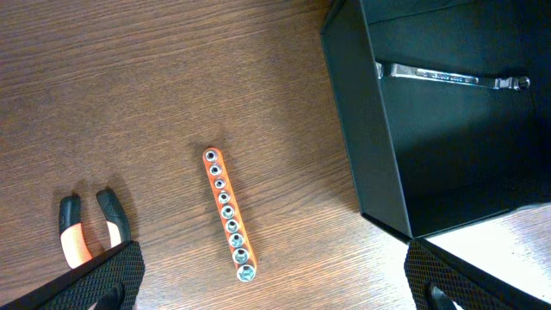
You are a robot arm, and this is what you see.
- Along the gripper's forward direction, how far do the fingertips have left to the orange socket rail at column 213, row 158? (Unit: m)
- ~0.145 meters
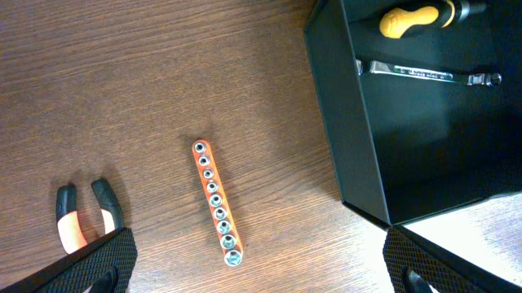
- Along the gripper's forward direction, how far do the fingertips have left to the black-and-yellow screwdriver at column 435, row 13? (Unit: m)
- ~0.202 meters
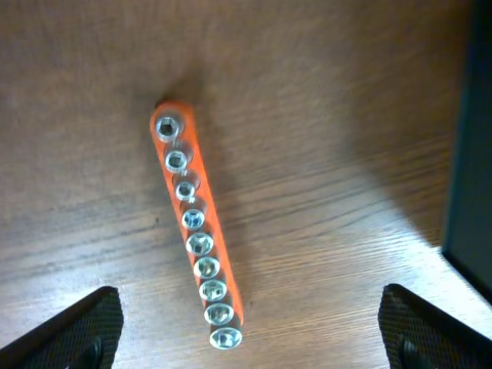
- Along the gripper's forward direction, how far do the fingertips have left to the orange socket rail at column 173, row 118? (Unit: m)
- ~0.050 meters
